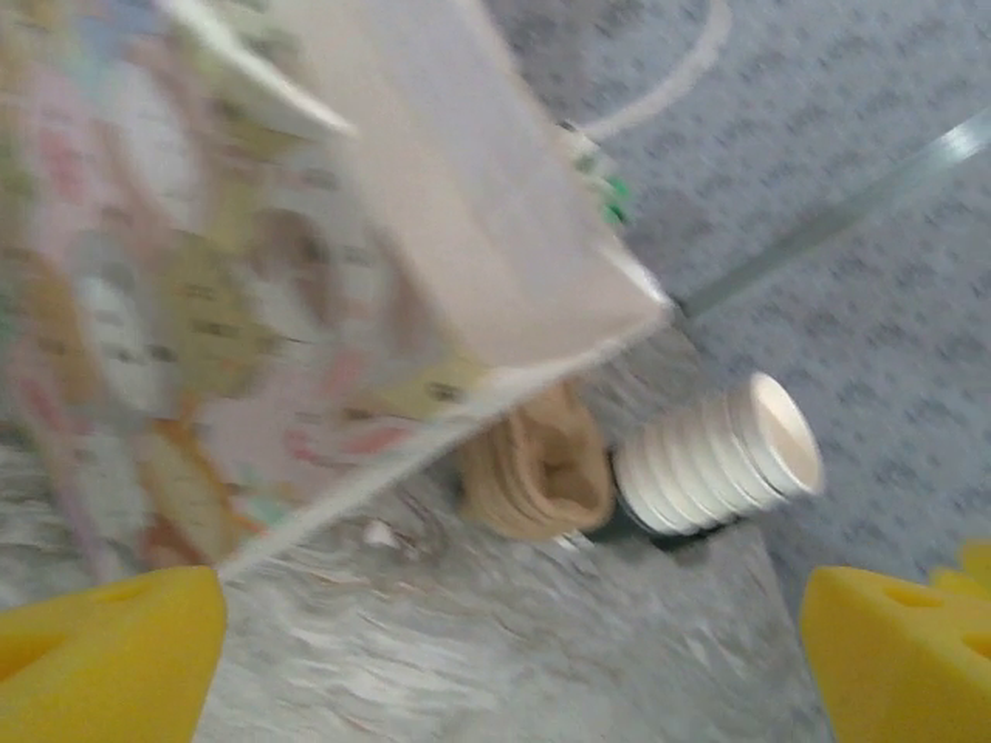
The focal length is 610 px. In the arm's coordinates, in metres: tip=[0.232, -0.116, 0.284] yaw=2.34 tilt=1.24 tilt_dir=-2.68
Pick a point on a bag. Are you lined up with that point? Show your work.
Bag: pixel (310, 263)
Where the gripper would land if lowered straight down: below the picture
Gap right in the picture: about -0.035 m
Gap up in the picture: about 0.081 m
Picture right, in the arm's axes = (cos(yaw), sin(yaw)) = (cos(2.34), sin(2.34)) = (-0.696, 0.718)
Picture up, in the arm's axes = (-sin(yaw), cos(yaw)) = (-0.718, -0.696)
Move = gap right * picture right + gap up * picture up = -0.035 * (-0.696, 0.718) + 0.081 * (-0.718, -0.696) = (-0.034, -0.082) m
Goal = tip + move = (0.232, -0.116) + (-0.034, -0.082) = (0.198, -0.198) m
Length of the move = sqrt((-0.034)^2 + (-0.082)^2) = 0.089 m
Lined up (within 0.02 m)? 0.089 >= 0.02, so no
